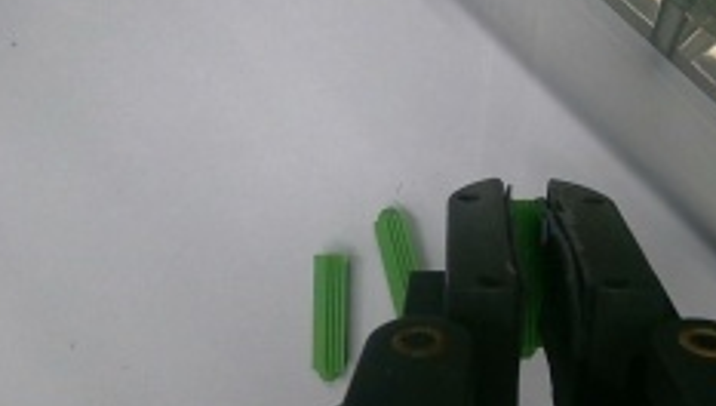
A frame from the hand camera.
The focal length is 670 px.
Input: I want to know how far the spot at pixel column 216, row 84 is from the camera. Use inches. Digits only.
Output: 6.1
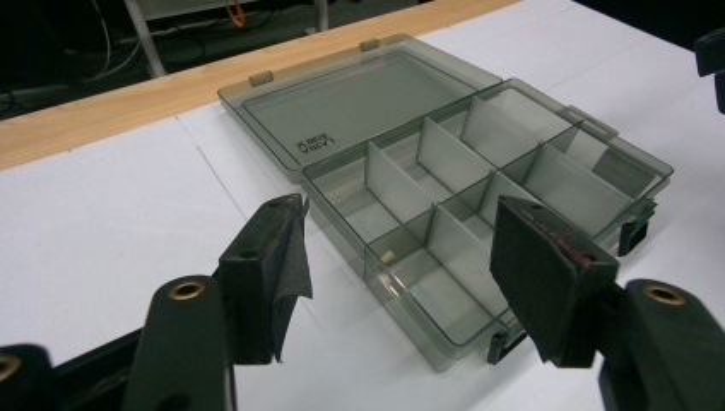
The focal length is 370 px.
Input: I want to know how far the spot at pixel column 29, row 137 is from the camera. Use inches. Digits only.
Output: 12.4
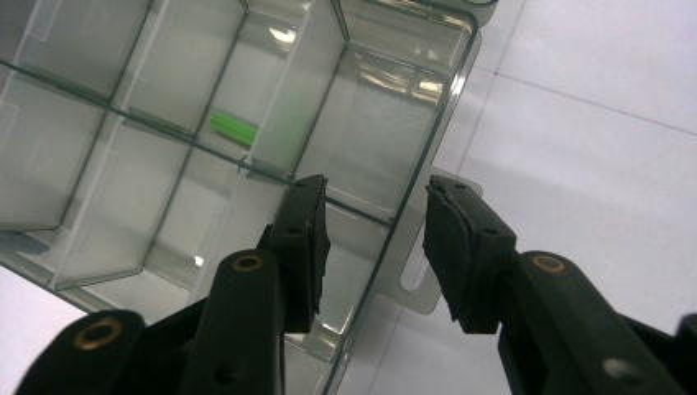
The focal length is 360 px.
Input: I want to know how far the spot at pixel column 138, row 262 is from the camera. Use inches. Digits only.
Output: 6.0
